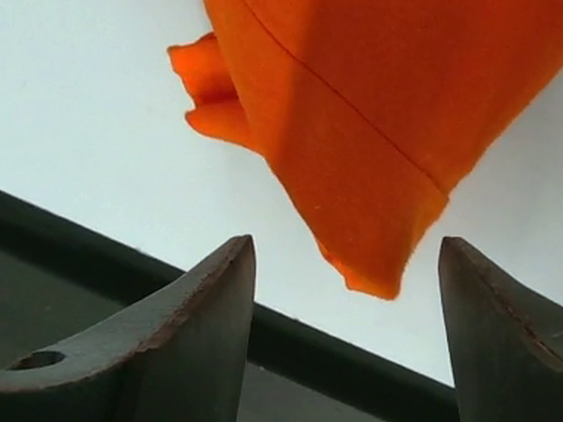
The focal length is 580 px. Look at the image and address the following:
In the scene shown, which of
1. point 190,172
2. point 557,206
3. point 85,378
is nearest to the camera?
point 85,378

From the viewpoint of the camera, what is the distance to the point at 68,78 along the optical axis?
0.23 meters

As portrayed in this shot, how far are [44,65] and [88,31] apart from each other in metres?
0.03

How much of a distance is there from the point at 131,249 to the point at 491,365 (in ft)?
0.63

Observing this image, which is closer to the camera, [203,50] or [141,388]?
[141,388]

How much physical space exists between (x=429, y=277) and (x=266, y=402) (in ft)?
0.36

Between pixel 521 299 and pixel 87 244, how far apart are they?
220 mm

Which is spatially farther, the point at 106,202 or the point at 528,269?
the point at 106,202

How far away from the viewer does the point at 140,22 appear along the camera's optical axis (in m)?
0.21

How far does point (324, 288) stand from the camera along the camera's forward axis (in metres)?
0.23

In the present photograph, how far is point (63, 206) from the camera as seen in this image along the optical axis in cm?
26.0

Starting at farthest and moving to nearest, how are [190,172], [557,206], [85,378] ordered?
[190,172], [557,206], [85,378]

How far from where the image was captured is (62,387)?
0.06 metres

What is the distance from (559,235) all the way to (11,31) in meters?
0.21

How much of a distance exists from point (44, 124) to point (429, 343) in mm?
178

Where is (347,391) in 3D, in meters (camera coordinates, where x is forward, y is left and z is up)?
(0.249, -0.029, -0.079)

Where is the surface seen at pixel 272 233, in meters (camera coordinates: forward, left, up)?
(0.224, 0.003, -0.009)

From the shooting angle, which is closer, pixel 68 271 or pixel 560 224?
pixel 560 224

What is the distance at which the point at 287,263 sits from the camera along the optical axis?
0.745ft

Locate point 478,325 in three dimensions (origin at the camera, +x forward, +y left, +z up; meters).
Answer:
(0.111, -0.039, -0.023)

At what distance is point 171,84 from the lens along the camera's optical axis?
0.21 meters

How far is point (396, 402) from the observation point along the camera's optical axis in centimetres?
24.1

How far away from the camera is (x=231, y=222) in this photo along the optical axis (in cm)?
22.9
